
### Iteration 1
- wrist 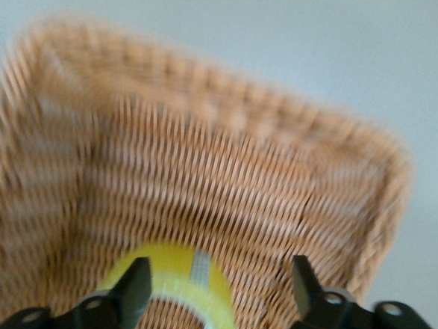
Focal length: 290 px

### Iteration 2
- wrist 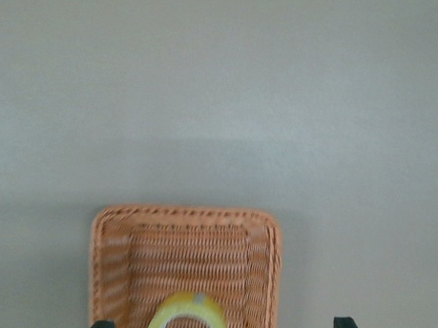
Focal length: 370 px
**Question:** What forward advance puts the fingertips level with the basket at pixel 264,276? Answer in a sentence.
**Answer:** The gripper's remaining advance to be level with the basket at pixel 264,276 is 12.6 inches.

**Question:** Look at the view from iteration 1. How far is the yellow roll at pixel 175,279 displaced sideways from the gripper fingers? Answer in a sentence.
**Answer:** The horizontal offset in the image from the tool tip to the yellow roll at pixel 175,279 is 1.2 inches left.

